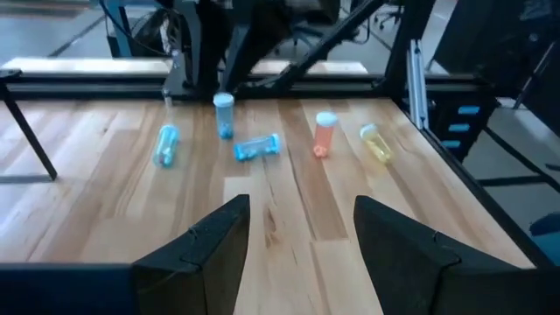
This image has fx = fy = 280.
### In this image, would the white cap located at [327, 119] be right or left of the blue bottle located at [224, 100]?
right

### Would a 10 centimeters forward shift leave the gripper's fingertips short of the white cap located at [327, 119]?
Yep

